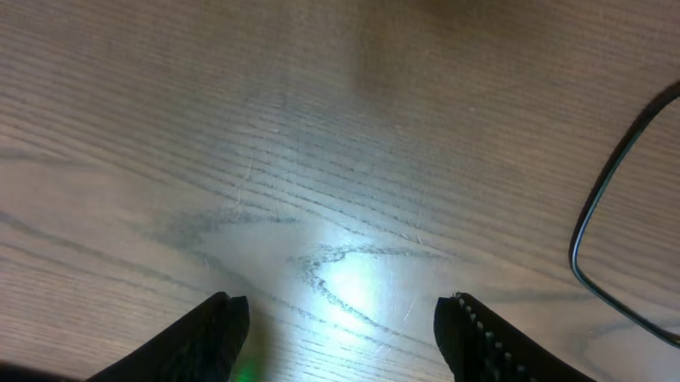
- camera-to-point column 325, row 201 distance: 229 millimeters
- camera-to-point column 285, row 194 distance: 229 millimeters
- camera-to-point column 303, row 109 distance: 210 millimeters
